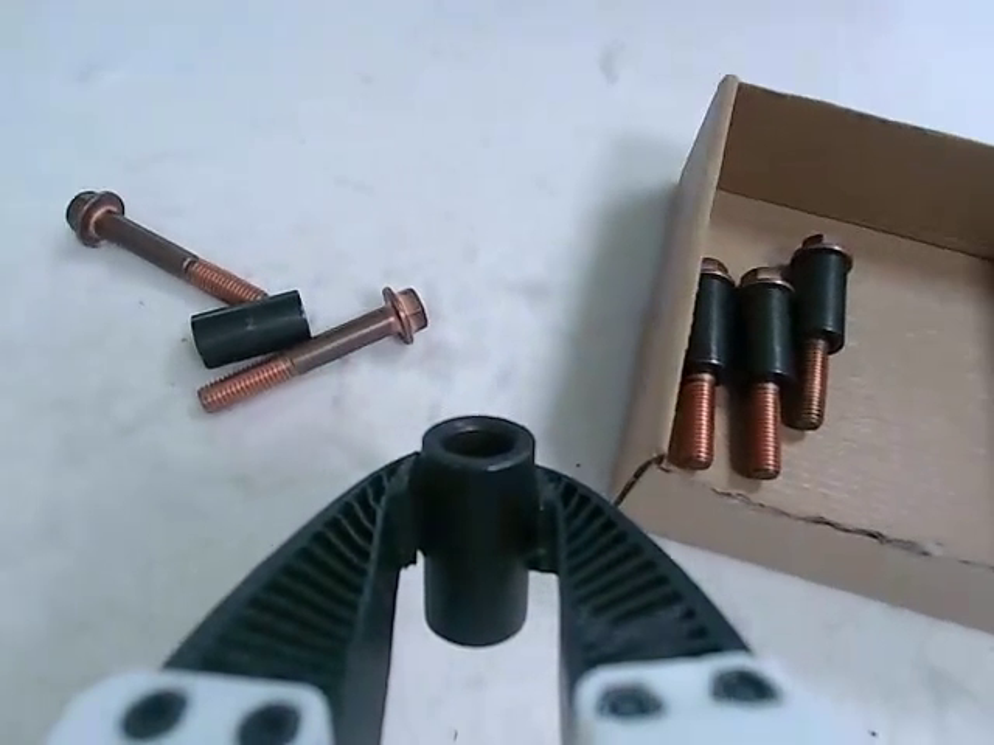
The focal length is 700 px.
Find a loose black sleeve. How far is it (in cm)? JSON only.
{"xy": [250, 326], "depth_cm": 21.7}
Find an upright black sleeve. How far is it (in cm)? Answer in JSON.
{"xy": [479, 536], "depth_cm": 11.8}
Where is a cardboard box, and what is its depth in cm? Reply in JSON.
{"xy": [673, 336], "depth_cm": 19.2}
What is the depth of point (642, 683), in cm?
7.8
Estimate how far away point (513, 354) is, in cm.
24.0
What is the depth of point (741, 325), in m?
0.237
